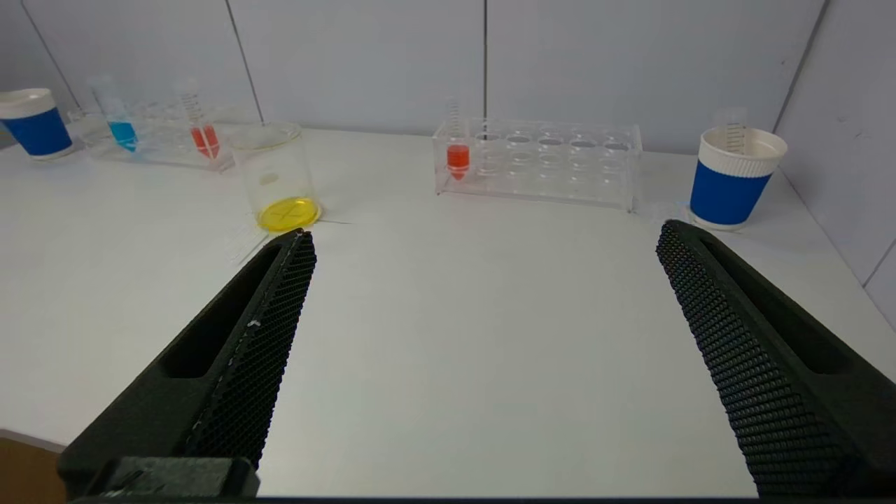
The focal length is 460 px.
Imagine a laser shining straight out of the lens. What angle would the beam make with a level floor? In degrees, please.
37°
